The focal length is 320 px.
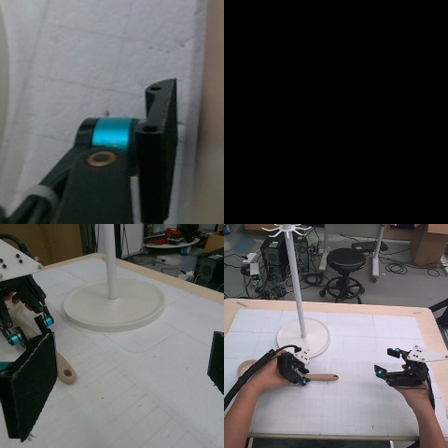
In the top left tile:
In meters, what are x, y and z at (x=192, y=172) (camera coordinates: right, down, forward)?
(0.025, 0.019, 0.101)

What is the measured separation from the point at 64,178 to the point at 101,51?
0.058 m

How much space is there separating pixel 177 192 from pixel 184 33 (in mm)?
55

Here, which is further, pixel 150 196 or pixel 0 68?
pixel 0 68

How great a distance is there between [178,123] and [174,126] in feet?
0.055

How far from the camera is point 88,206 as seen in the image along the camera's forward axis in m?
0.058

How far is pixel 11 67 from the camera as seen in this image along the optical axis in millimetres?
126

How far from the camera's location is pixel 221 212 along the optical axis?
0.083 m

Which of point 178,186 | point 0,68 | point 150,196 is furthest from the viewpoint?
point 0,68

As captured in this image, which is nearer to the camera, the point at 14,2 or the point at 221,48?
the point at 221,48

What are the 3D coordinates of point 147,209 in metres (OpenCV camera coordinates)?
(0.009, 0.023, 0.078)

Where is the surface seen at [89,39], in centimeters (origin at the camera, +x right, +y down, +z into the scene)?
(-0.8, -2.6, 12.1)

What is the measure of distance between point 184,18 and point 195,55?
1.5cm

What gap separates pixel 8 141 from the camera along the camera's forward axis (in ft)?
0.404

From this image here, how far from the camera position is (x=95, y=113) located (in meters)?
0.117

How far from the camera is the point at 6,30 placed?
0.422 feet

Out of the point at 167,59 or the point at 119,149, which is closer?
the point at 119,149

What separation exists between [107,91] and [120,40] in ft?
0.062

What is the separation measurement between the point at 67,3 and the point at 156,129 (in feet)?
0.240

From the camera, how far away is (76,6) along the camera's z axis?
12.3 centimetres

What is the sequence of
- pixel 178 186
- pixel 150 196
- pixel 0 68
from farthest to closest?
pixel 0 68 → pixel 178 186 → pixel 150 196

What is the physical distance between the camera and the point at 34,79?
4.87 inches

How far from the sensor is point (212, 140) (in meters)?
0.085
